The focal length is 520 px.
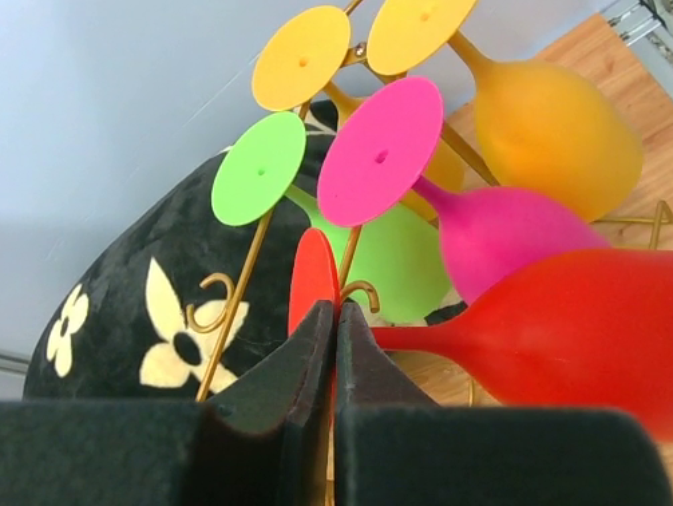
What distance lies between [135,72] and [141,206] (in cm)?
22.4

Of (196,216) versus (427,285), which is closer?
(427,285)

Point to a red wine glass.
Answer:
(618,339)

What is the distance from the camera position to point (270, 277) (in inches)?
18.80

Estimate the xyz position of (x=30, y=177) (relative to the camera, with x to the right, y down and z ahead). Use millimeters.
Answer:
(-404, -100, 700)

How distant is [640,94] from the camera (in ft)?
1.720

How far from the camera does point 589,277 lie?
18.6 cm

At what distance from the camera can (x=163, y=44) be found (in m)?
0.581

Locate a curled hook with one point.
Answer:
(369, 291)

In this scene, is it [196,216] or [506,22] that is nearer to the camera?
[196,216]

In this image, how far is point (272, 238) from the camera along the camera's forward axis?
1.598ft

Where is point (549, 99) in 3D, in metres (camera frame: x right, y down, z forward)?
(0.116, -0.083, 0.277)

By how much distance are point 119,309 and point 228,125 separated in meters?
0.269

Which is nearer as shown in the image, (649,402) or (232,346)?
(649,402)

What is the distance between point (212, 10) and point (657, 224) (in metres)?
0.497

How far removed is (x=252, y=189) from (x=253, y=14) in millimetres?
349

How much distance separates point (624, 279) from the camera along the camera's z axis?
18.6cm

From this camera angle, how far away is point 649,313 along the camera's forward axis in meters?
0.176

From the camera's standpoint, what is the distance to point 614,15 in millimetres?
599
